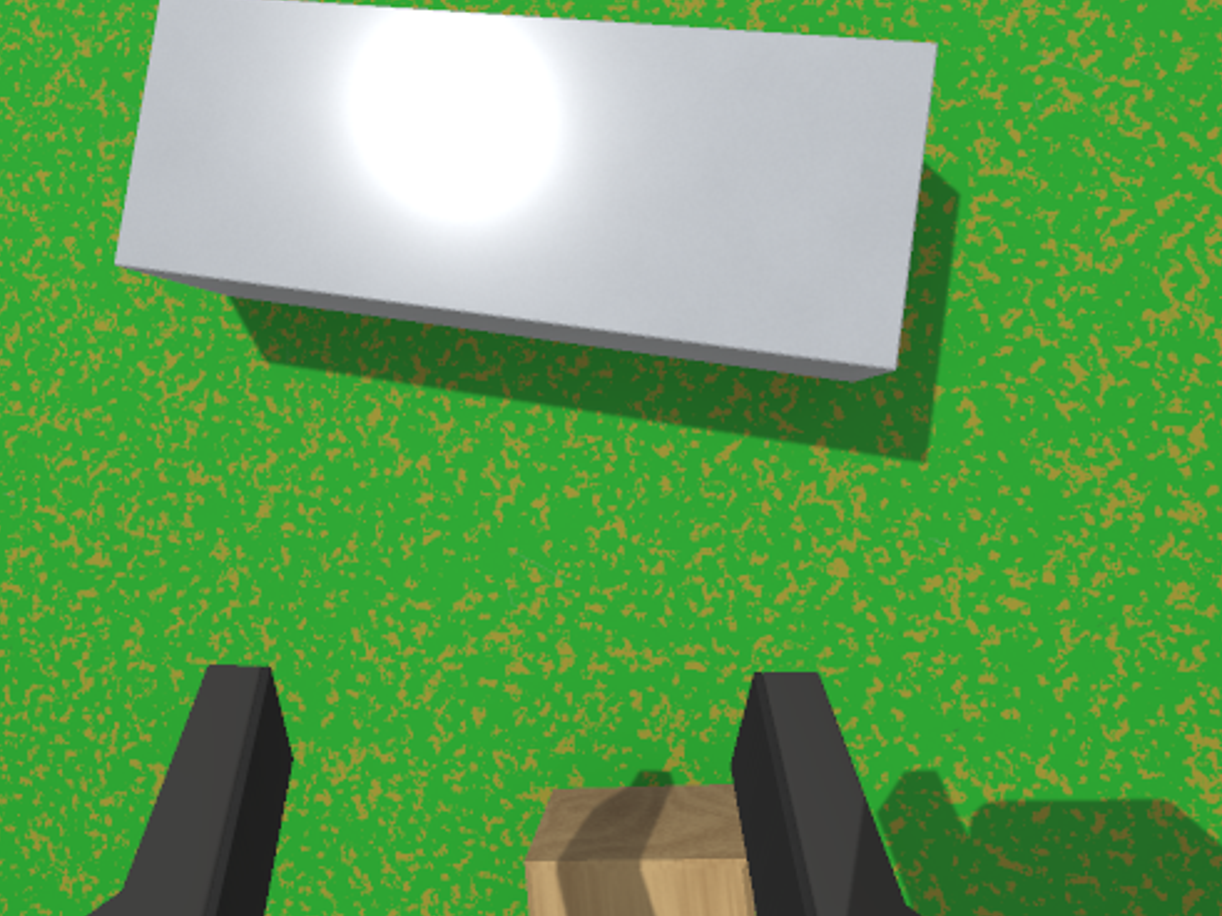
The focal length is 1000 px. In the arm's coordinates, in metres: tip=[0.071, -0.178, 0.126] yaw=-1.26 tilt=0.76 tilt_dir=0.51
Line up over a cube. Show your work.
Cube: pixel (640, 862)
Going straight down, the gripper lands at: (611, 560)
Error right in the picture ≈ 0.009 m
Error up in the picture ≈ -0.048 m
Picture right, in the arm's axes = (cos(yaw), sin(yaw)) = (cos(-1.26), sin(-1.26)) = (0.306, -0.952)
Picture up, in the arm's axes = (-sin(yaw), cos(yaw)) = (0.952, 0.306)
Move = error right · picture right + error up · picture up = 0.009 · (0.306, -0.952) + (-0.048) · (0.952, 0.306) = (-0.043, -0.023) m
Target = tip + move = (0.071, -0.178) + (-0.043, -0.023) = (0.028, -0.201) m
Distance to move = √((-0.043)² + (-0.023)²) = 0.049 m
Already lined up (within 0.02 m)? 0.049 ≥ 0.02, so no
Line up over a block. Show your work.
Block: pixel (538, 175)
Going straight down, the gripper lands at: (611, 560)
Error right in the picture ≈ -0.008 m
Error up in the picture ≈ 0.075 m
Picture right, in the arm's axes = (cos(yaw), sin(yaw)) = (cos(-1.26), sin(-1.26)) = (0.306, -0.952)
Picture up, in the arm's axes = (-sin(yaw), cos(yaw)) = (0.952, 0.306)
Move = error right · picture right + error up · picture up = -0.008 · (0.306, -0.952) + 0.075 · (0.952, 0.306) = (0.069, 0.031) m
Target = tip + move = (0.071, -0.178) + (0.069, 0.031) = (0.140, -0.147) m
Distance to move = √(0.069² + 0.031²) = 0.076 m
Already lined up (within 0.02 m)? 0.076 ≥ 0.02, so no
